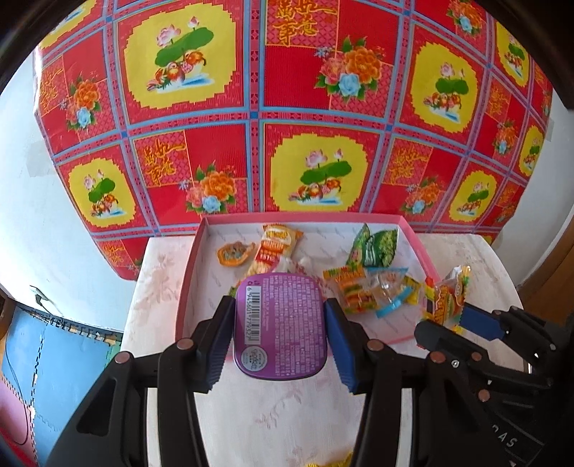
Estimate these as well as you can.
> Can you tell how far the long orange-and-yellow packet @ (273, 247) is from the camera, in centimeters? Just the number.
24.6
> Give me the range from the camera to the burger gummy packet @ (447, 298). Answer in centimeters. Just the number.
10.7
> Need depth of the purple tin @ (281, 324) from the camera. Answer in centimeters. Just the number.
10.5
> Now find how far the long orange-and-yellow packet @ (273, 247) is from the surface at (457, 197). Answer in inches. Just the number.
12.3
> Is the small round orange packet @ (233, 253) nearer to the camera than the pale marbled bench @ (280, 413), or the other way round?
pale marbled bench
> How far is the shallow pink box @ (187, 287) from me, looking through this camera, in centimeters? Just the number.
20.6
